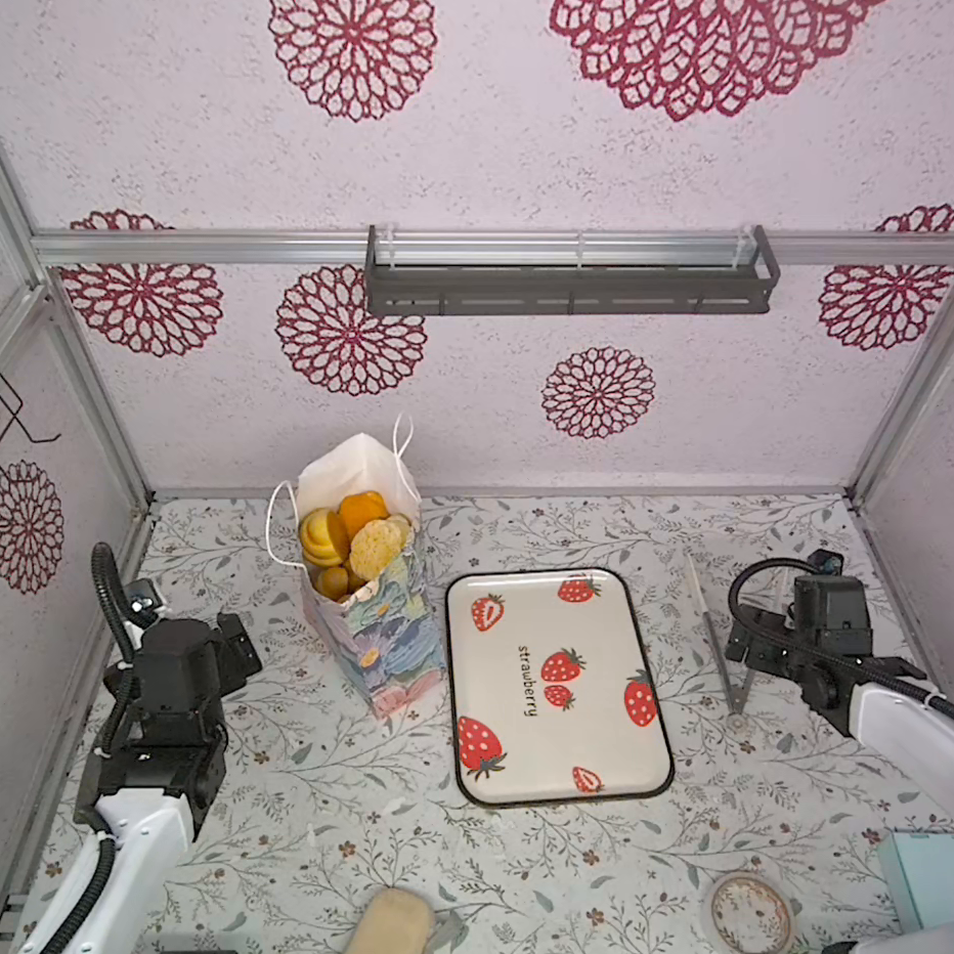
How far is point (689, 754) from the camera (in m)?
0.954
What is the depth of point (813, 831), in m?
0.891
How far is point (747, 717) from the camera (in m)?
0.985
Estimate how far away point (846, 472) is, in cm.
126.4
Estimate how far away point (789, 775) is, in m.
0.939
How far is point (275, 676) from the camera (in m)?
1.028
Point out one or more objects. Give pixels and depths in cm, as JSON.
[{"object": "beige long baguette loaf", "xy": [387, 938], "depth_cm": 79.2}, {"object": "round tape roll", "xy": [748, 919], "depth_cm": 83.2}]
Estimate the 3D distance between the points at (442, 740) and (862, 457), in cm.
82.7
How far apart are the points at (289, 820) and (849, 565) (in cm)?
88.1
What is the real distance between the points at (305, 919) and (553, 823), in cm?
29.7
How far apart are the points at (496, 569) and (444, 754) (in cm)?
31.2
